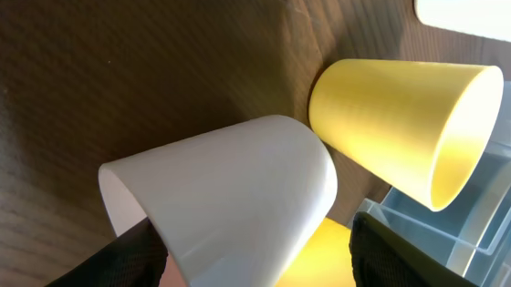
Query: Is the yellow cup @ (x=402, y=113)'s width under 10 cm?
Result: yep
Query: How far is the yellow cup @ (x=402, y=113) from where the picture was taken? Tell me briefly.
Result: 13.7 cm from the camera.
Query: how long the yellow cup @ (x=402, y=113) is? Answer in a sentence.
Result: It's 9.8 cm long.
